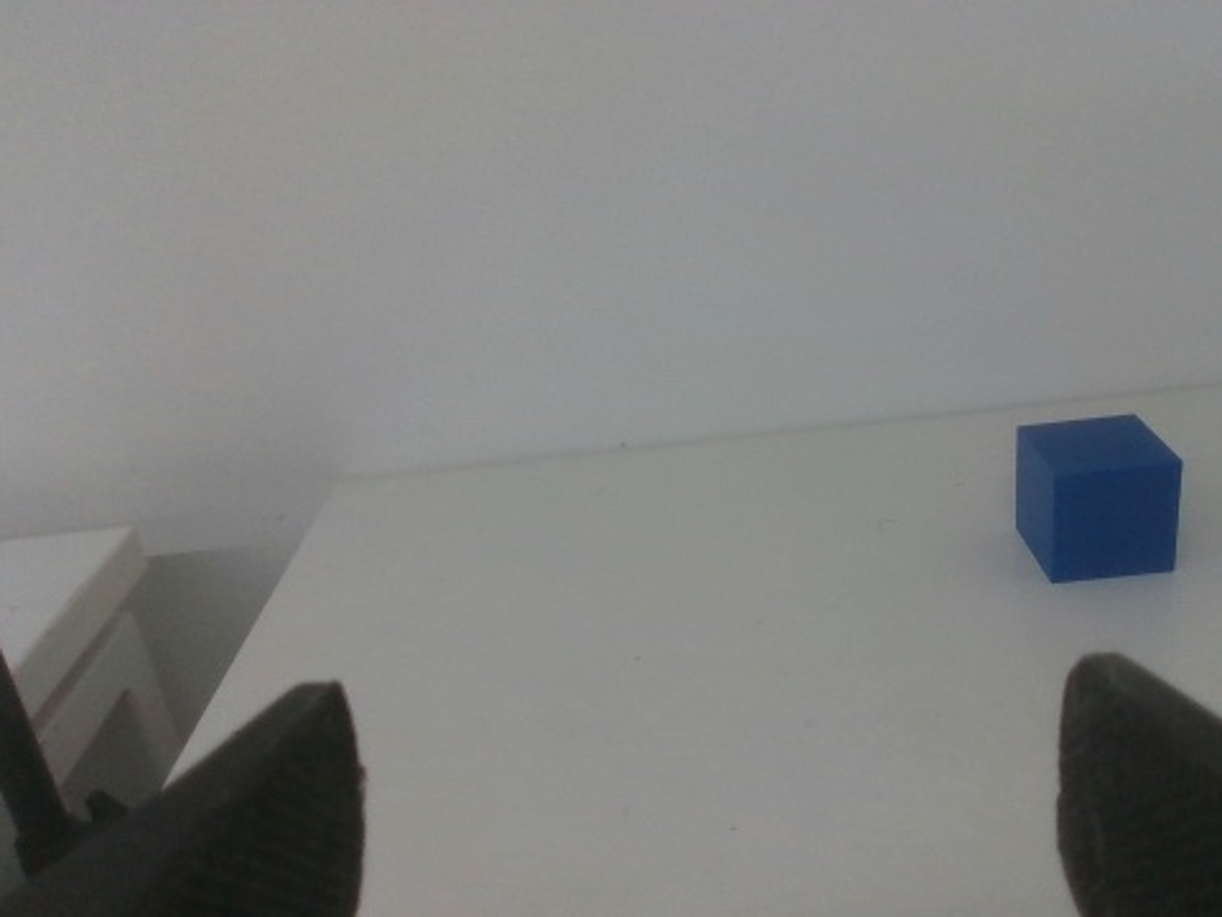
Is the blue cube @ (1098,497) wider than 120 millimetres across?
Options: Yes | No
No
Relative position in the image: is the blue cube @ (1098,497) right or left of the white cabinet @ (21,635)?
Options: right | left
right
